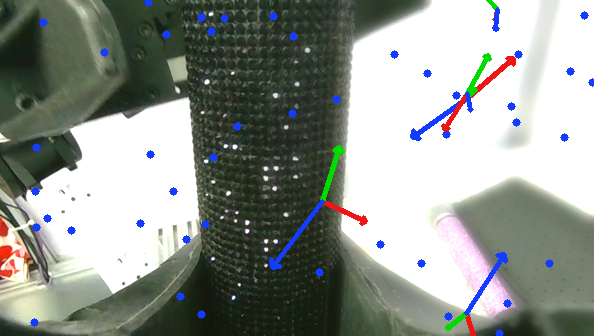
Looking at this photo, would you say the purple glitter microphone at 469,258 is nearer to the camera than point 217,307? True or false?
false

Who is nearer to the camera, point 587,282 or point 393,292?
point 393,292

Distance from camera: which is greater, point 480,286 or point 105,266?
point 480,286

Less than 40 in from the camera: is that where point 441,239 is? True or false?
true

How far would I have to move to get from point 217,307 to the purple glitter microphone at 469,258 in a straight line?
about 24 in

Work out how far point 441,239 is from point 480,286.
about 5 in

